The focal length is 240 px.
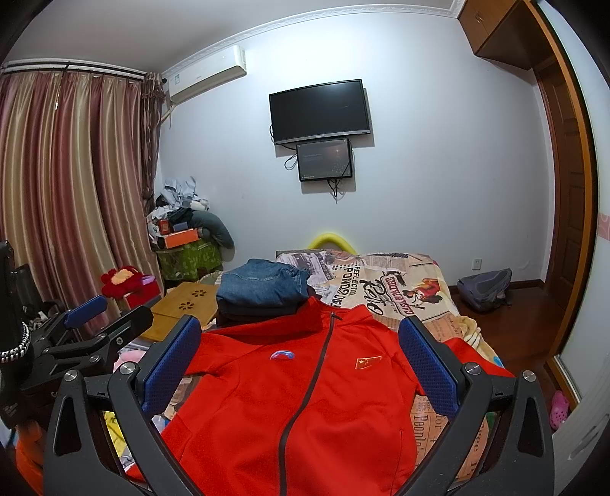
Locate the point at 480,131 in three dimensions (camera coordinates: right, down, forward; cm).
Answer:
(135.4, -90.0, 116.8)

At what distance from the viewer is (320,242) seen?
1.784 m

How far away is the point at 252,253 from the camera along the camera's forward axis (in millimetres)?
2014

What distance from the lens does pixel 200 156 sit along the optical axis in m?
1.880

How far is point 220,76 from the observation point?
1.505 metres

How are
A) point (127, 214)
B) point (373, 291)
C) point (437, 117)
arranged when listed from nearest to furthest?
point (373, 291)
point (437, 117)
point (127, 214)

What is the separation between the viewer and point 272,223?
188.0 centimetres

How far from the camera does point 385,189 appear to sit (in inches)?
60.95

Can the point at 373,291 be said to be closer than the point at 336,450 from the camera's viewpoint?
No

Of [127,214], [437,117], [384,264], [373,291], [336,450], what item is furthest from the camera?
[127,214]

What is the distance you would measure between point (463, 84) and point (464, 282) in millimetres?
1508

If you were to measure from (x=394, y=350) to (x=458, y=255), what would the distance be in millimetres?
1464

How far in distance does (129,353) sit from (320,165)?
61.78 inches

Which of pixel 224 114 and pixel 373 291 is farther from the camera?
pixel 224 114

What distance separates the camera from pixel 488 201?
131.0cm

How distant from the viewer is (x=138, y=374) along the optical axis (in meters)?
0.062

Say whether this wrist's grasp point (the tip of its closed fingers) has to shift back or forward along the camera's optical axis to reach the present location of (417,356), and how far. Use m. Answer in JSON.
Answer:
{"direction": "back", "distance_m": 0.040}

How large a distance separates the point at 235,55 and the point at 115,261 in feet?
6.350

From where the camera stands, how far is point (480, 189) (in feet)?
4.297

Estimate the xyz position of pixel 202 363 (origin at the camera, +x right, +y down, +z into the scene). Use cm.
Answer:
(-24.0, 27.8, 51.1)

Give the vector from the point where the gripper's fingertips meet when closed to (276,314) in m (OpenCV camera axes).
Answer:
(-0.055, 0.120, 0.455)

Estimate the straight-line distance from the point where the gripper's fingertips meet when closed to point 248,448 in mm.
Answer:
289

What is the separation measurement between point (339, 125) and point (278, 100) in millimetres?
509

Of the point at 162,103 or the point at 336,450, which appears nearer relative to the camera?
the point at 336,450

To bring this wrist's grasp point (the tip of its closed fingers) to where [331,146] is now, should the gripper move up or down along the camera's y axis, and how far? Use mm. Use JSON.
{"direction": "up", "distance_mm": 772}

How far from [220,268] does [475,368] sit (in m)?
2.170

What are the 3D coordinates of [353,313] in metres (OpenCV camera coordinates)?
(0.156, 0.168, 0.627)
